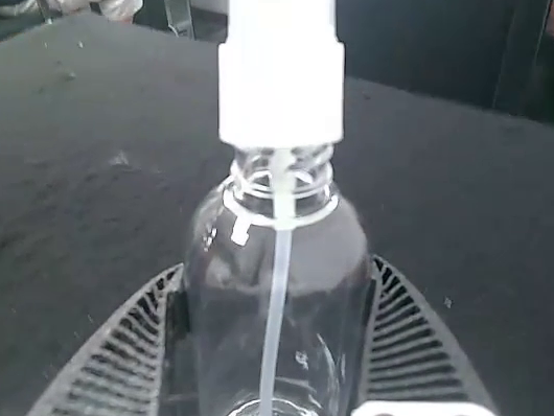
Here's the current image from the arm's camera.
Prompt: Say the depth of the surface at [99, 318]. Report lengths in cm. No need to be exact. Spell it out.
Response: Twenty-four centimetres.

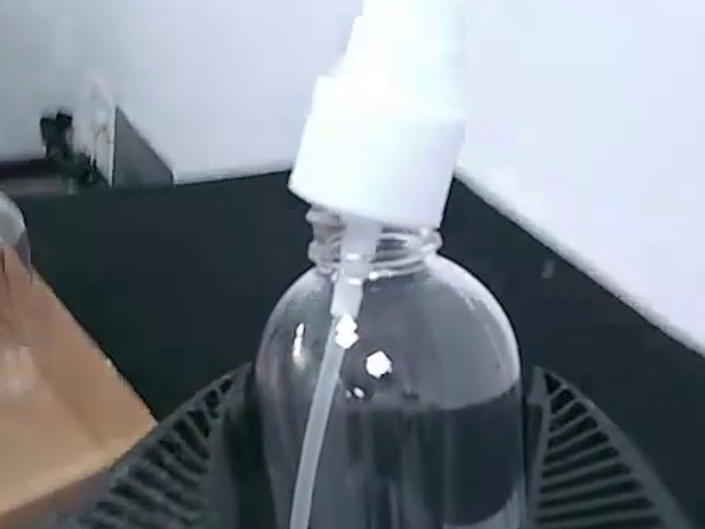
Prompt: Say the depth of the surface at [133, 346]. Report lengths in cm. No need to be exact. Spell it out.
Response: Thirty-five centimetres.

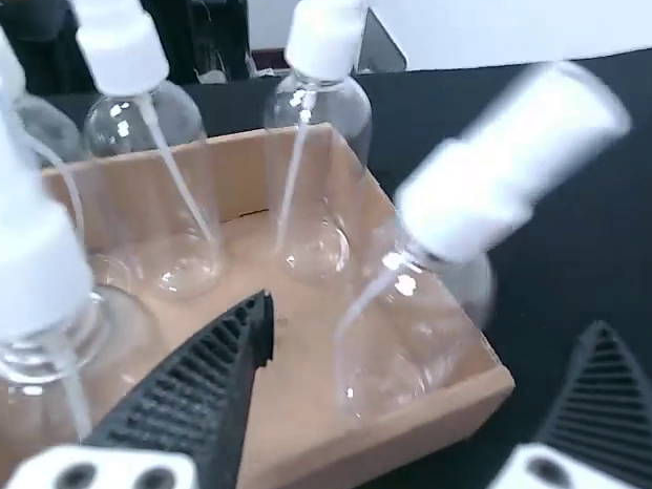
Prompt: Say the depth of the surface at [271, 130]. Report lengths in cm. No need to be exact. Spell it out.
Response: Nineteen centimetres.

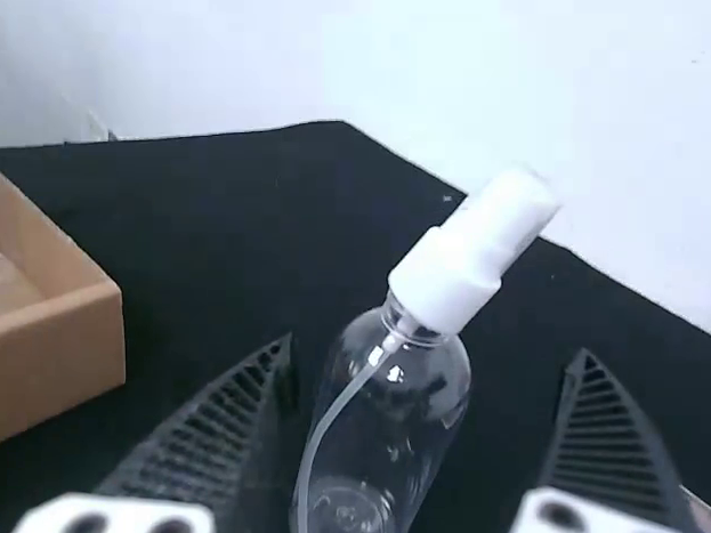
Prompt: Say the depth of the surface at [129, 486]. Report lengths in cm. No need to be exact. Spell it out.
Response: Eight centimetres.

